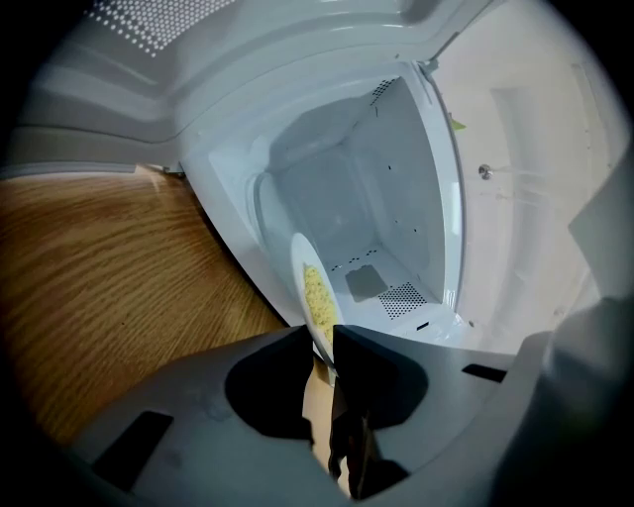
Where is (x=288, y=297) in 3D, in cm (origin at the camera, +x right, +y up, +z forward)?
(-3.3, -4.8, 15.9)

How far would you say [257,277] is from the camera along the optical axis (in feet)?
0.47

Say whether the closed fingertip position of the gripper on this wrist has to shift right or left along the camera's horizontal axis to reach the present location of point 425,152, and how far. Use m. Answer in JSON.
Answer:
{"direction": "right", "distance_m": 0.091}

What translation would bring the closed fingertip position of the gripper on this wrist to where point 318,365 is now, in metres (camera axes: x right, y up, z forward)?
(-0.009, -0.138, 0.111)

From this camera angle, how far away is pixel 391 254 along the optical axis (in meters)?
0.34

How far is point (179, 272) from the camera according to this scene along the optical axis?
0.09 meters

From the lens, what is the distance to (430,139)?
0.303 ft

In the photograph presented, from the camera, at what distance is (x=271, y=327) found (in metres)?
0.17

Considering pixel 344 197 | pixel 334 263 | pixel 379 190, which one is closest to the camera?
pixel 379 190

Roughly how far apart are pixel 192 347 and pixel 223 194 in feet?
0.40

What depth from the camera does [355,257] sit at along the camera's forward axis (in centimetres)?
39.7

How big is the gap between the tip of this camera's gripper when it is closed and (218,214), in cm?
13.1

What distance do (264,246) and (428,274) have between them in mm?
235

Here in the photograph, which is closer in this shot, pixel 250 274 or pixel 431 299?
pixel 250 274

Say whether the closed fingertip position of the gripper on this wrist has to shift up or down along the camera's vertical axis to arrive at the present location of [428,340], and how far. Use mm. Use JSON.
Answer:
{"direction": "down", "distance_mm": 81}

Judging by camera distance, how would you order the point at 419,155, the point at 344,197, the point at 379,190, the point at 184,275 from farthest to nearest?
1. the point at 344,197
2. the point at 379,190
3. the point at 419,155
4. the point at 184,275

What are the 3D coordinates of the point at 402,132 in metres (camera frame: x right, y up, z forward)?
(0.088, 0.128, 0.120)

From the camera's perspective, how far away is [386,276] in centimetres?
28.8

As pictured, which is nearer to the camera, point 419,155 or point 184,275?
point 184,275

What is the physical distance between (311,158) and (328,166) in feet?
0.14

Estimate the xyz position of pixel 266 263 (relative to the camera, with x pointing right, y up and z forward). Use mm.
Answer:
(-50, -10, 140)

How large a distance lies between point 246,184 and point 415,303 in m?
0.28

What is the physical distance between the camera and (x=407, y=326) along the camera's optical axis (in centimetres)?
19.1

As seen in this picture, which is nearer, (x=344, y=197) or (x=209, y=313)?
(x=209, y=313)

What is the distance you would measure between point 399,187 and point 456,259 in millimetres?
136

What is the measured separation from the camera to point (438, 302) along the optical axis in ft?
0.61

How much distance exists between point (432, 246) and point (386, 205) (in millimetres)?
148
